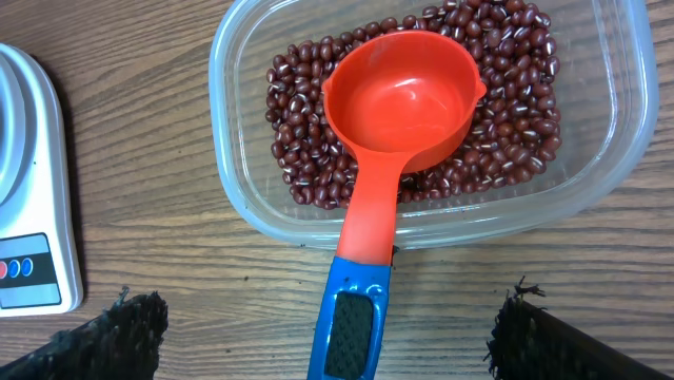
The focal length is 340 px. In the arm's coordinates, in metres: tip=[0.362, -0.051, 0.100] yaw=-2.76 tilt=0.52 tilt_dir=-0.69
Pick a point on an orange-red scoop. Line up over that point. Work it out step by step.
Orange-red scoop: at (405, 101)
Going straight down, the gripper lands at: (350, 293)
Error right in the picture: about 0.014 m
Error up in the picture: about 0.080 m
Picture right, in the arm's axes = (cos(yaw), sin(yaw)) = (cos(-2.76), sin(-2.76)) = (-0.928, -0.372)
Picture up, in the arm's axes = (-sin(yaw), cos(yaw)) = (0.372, -0.928)
Move = error right * picture right + error up * picture up = 0.014 * (-0.928, -0.372) + 0.080 * (0.372, -0.928) = (0.017, -0.079) m
New position = tip + move = (0.362, -0.051) + (0.017, -0.079) = (0.379, -0.130) m
Length of the move = sqrt(0.017^2 + (-0.079)^2) = 0.081 m
Lined up before moving (within 0.02 m)? 0.081 >= 0.02, so no
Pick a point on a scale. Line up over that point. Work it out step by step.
Scale: at (32, 254)
Going straight down, the gripper lands at: (350, 293)
Error right in the picture: about -0.263 m
Error up in the picture: about -0.013 m, ignoring height (the point only appears above the landing spot because of the viewpoint)
Picture right, in the arm's axes = (cos(yaw), sin(yaw)) = (cos(-2.76), sin(-2.76)) = (-0.928, -0.372)
Picture up, in the arm's axes = (-sin(yaw), cos(yaw)) = (0.372, -0.928)
Move = error right * picture right + error up * picture up = -0.263 * (-0.928, -0.372) + (-0.013) * (0.372, -0.928) = (0.239, 0.110) m
New position = tip + move = (0.362, -0.051) + (0.239, 0.110) = (0.601, 0.059) m
Length of the move = sqrt(0.239^2 + 0.110^2) = 0.263 m
Lined up before moving (within 0.02 m)? 0.263 >= 0.02, so no
